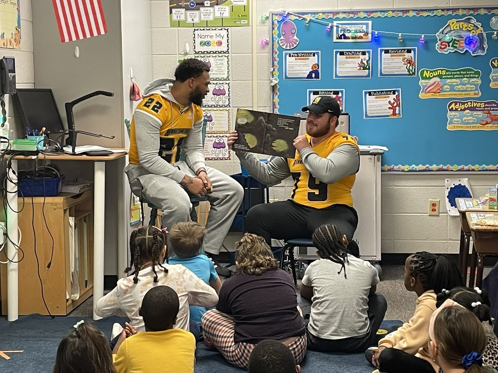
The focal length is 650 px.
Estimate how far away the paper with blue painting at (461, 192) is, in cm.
491.0
